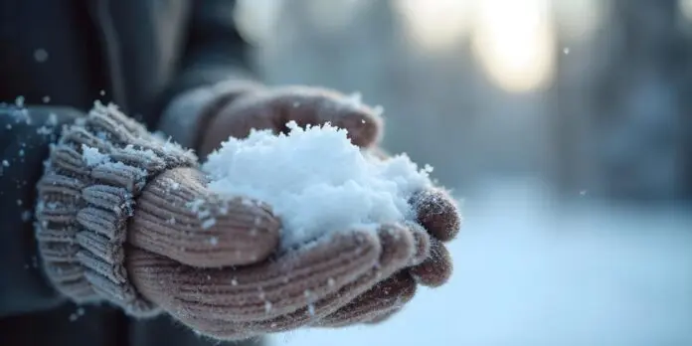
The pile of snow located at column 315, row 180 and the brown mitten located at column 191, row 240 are three inches apart.
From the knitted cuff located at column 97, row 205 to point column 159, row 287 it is two inches.
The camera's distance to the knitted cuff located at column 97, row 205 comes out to twenty inches.
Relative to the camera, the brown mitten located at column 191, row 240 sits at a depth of eighteen inches.
